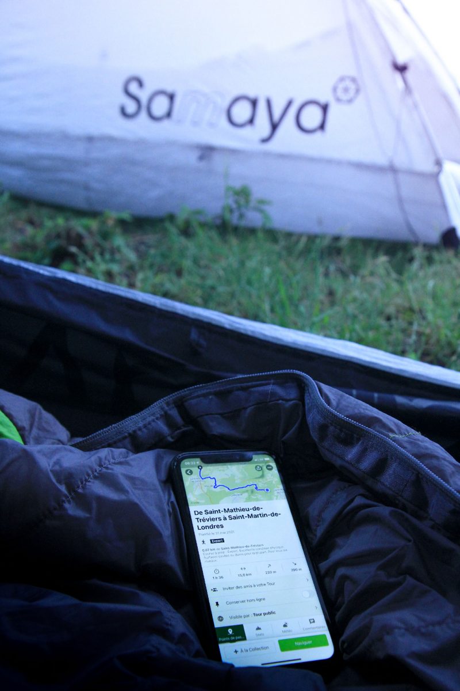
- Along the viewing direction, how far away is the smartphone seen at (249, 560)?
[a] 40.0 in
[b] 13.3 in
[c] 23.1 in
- c
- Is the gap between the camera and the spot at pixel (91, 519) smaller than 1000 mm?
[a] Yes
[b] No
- a
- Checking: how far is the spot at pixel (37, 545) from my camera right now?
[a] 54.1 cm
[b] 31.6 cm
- a
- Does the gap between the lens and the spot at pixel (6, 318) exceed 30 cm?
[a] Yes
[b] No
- a
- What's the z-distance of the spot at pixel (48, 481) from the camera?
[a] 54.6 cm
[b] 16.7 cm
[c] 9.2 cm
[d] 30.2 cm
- a
